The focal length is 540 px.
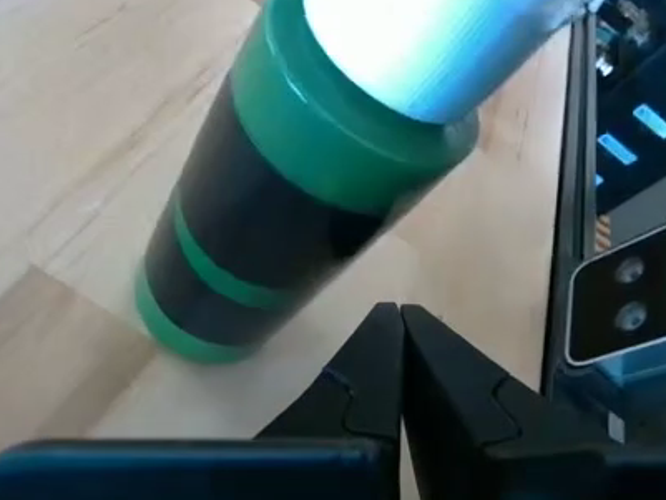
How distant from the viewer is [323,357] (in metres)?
0.14

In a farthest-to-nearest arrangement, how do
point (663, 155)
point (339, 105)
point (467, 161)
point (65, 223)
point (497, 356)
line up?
1. point (663, 155)
2. point (467, 161)
3. point (497, 356)
4. point (65, 223)
5. point (339, 105)

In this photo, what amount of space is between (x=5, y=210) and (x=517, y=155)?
202 mm

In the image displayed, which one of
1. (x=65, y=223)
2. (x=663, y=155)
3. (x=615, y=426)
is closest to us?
(x=65, y=223)

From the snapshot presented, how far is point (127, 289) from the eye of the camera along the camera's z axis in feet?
0.40

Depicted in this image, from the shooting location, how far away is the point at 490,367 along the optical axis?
0.246ft

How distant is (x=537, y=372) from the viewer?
17.6 centimetres

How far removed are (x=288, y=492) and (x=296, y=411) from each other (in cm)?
2.8

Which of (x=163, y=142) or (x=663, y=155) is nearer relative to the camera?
(x=163, y=142)

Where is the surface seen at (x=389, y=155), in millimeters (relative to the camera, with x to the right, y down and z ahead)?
(6, -11, 61)

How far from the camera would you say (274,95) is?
0.198 feet

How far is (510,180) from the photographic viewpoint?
228 mm

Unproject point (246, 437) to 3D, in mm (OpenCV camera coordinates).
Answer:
(-19, 41, 119)

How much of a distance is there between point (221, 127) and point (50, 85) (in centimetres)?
9.1

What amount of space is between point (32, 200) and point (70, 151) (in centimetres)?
1.7

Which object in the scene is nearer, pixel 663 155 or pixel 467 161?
pixel 467 161

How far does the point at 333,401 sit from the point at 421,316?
3.5cm

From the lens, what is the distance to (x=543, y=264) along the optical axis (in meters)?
0.21

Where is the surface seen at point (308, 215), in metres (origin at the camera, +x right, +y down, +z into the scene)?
(-0.003, -0.005, 0.070)

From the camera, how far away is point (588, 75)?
325 millimetres

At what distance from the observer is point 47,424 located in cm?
10.1

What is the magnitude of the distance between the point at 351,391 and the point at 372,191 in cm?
2.5

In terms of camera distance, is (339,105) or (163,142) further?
(163,142)
